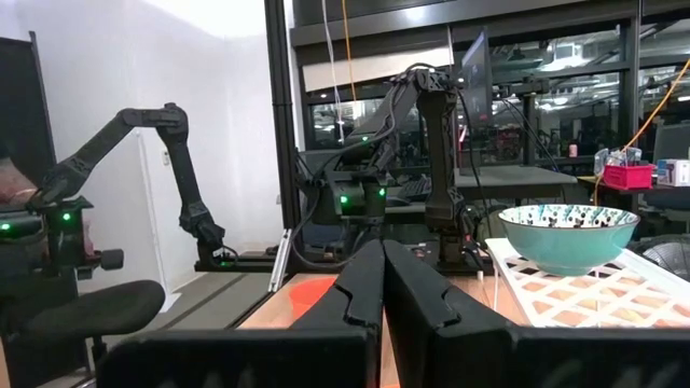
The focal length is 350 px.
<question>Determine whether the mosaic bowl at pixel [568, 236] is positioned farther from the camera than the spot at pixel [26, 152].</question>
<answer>no</answer>
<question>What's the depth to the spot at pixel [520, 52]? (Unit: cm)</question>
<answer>The camera is 318.4 cm from the spot at pixel [520, 52].</answer>
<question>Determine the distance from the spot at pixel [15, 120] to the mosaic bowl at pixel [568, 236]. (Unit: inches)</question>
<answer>Roughly 118.1 in in a straight line.</answer>
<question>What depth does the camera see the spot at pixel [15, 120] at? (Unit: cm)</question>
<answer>218.1 cm from the camera.</answer>
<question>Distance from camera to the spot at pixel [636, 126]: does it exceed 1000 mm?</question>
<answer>yes</answer>
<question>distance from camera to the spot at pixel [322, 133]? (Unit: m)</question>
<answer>About 3.476 m from the camera.</answer>
